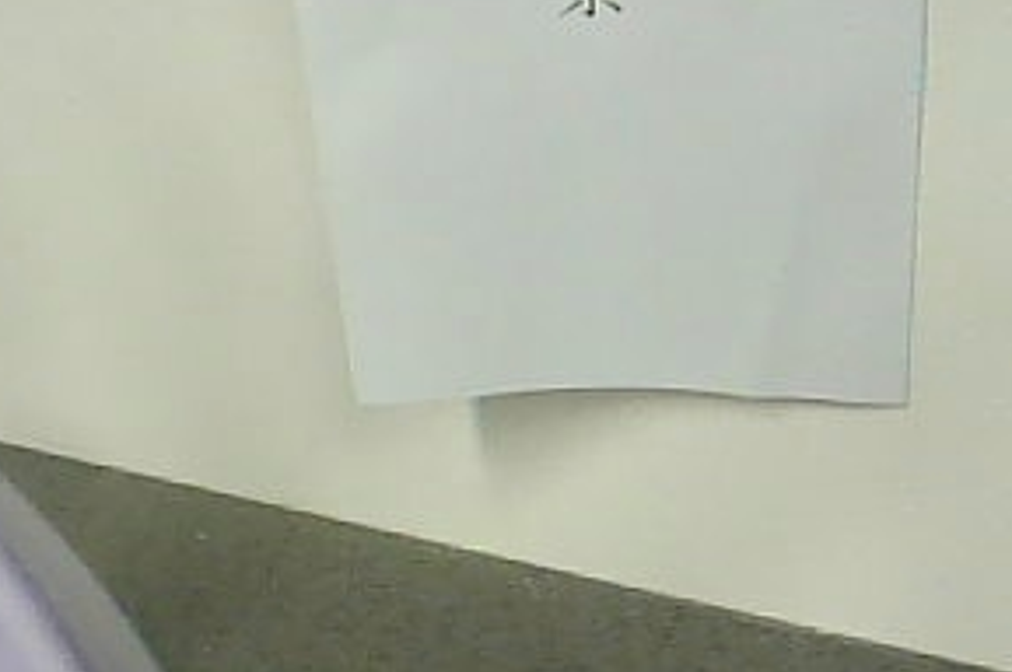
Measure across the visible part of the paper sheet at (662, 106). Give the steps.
Real span: about 20.3 cm
Edges: (316, 106), (919, 106)
Span in the image = 919 - 316 = 603 px
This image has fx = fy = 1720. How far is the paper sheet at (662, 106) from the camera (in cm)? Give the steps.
Depth = focal length * real span / span in the image = 1720 * 20.3 / 603 = 57.9 cm
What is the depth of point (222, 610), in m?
0.81
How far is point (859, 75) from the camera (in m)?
0.56
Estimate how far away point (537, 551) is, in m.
0.78
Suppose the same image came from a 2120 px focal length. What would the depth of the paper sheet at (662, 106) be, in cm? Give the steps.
Depth = focal length * real span / span in the image = 2120 * 20.3 / 603 = 71.4 cm
